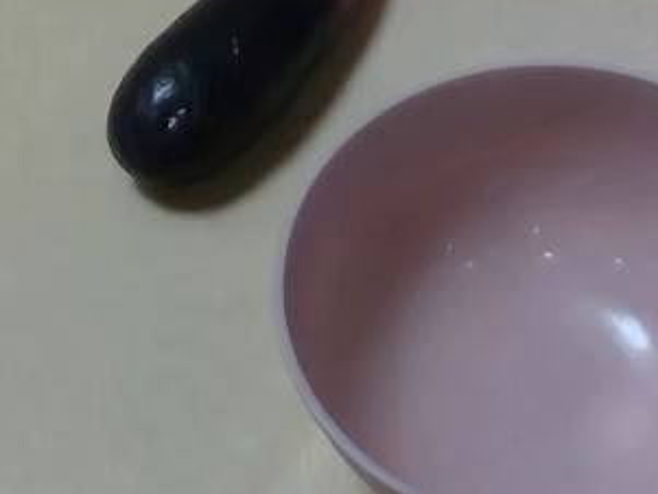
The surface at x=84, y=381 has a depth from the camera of 16 in.
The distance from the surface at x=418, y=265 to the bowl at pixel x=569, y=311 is 2 in.
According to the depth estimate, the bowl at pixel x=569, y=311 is 16 in from the camera.
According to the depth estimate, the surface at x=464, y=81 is 15 in from the camera.
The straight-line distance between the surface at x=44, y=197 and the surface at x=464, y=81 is 6 in.
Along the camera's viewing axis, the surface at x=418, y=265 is 16 in out.
